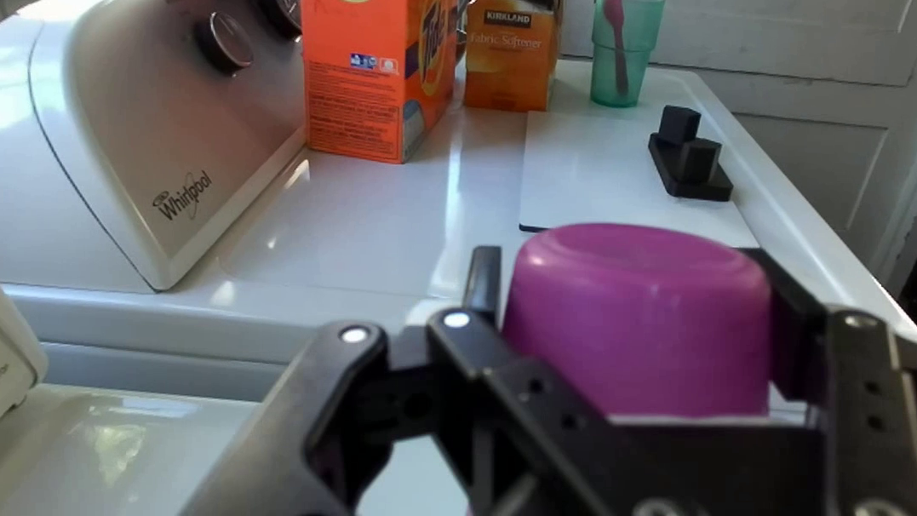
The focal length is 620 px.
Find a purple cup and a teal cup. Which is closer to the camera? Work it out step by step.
Purple cup: at (639, 304), depth ≈ 12.2 cm
Teal cup: at (624, 42), depth ≈ 80.7 cm
Comparison: 12.2 < 80.7
Closer: purple cup
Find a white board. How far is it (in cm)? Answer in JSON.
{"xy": [590, 182], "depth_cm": 60.6}
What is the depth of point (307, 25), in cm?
56.8
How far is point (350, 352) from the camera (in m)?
0.109
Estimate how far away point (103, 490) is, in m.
0.274
